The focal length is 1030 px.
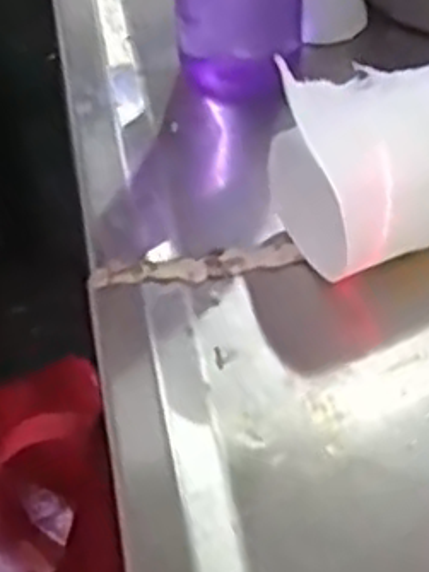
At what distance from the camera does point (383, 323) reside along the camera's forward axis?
48.8 cm

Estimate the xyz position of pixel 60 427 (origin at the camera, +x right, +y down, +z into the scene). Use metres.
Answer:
(-0.111, 0.102, 0.783)

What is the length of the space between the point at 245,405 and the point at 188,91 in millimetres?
223

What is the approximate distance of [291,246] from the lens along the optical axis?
0.502 meters

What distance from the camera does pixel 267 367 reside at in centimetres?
46.1

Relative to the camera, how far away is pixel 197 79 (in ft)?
1.934

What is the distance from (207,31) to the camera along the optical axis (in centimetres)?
57.7

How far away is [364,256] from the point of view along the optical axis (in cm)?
45.8

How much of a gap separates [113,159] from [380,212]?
0.201 metres

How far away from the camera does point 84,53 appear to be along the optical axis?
595 mm

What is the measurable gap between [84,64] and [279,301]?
0.201 m

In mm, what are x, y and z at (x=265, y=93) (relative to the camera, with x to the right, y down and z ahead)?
(29, -112, 589)

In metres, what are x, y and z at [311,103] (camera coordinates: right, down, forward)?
(0.046, -0.087, 0.481)

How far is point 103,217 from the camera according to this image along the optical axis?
0.602 meters

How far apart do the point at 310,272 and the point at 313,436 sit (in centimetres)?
8.7

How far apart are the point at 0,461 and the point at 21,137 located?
876mm

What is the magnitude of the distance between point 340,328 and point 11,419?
14.50 inches

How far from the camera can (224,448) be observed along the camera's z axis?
0.446 meters
